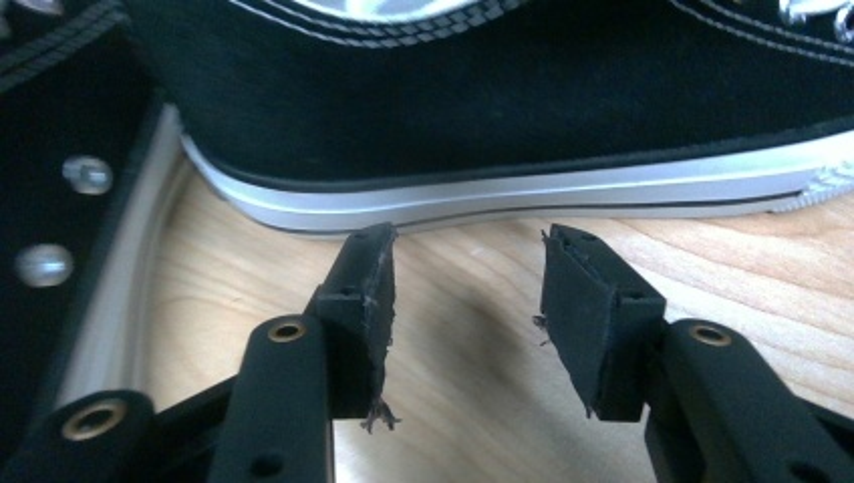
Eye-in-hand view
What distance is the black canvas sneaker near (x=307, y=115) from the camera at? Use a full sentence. The camera is 90 mm from the black canvas sneaker near (x=307, y=115).
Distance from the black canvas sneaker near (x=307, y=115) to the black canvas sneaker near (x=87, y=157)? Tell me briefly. It's about 51 mm.
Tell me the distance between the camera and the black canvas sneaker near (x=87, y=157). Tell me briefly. 96 mm from the camera.
